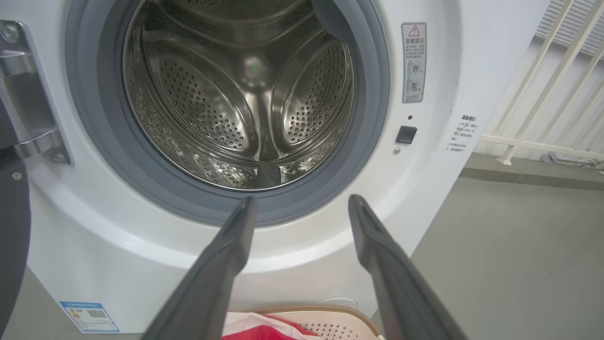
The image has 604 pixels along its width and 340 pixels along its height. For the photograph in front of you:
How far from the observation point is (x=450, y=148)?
0.978 ft

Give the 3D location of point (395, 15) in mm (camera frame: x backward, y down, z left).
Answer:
(-224, -169, -93)

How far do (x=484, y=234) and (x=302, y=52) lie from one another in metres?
1.024

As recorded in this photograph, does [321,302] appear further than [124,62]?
Yes

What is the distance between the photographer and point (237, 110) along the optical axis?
61.2 centimetres

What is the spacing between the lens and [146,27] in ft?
1.602

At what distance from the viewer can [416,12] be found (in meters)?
0.224

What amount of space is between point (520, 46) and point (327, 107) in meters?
0.409

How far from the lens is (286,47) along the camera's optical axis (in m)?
0.532

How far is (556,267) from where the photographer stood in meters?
0.852

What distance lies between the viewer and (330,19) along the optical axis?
0.794 feet

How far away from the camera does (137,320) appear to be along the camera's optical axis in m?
0.420

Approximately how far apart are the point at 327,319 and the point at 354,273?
0.115m

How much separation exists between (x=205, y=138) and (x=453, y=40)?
23.28 inches

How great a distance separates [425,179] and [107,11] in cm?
39.7

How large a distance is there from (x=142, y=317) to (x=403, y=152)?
534 mm

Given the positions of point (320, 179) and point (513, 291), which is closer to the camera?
point (320, 179)

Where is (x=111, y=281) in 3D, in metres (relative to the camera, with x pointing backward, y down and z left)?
(-0.347, 0.154, 0.300)

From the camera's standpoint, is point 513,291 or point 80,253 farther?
point 513,291

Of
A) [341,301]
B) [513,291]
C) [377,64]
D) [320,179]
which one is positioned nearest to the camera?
[377,64]

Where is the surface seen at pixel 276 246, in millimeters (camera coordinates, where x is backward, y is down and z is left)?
(-379, 105, 43)

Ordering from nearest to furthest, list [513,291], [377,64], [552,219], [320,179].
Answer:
1. [377,64]
2. [320,179]
3. [513,291]
4. [552,219]

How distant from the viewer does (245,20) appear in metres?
0.493
